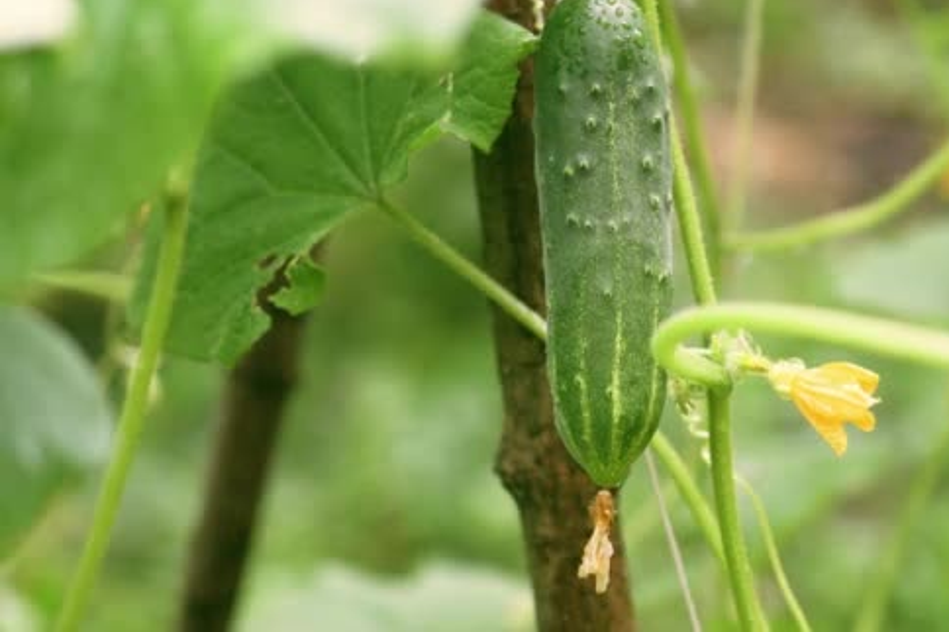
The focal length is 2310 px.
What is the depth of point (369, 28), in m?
0.384
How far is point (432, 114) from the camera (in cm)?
52.1
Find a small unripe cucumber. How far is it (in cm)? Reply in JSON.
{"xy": [604, 226], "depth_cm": 51.7}
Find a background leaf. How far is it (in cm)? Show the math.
Location: (314, 171)
Endpoints: (134, 320), (499, 18)
Apparent size = sqrt((499 - 134)^2 + (320 - 18)^2) = 474 px
True size: about 11.0 cm
Depth = focal length * true size / apparent size = 2310 * 11.0 / 474 = 53.6 cm
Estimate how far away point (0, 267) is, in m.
0.415
